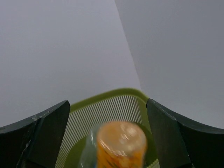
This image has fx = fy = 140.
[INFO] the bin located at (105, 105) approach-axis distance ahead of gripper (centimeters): 12.1
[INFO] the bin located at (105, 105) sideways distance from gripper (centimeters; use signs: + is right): -1.5
